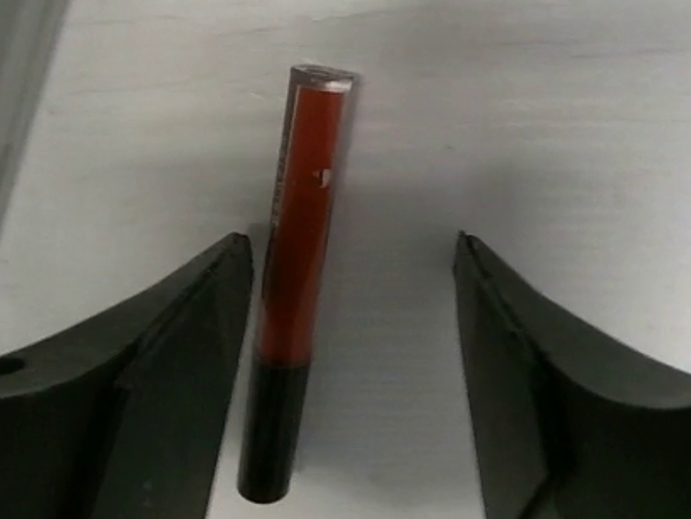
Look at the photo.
In this image, is the black cap at (276, 431) narrower than 0.9 inches? Answer: Yes.
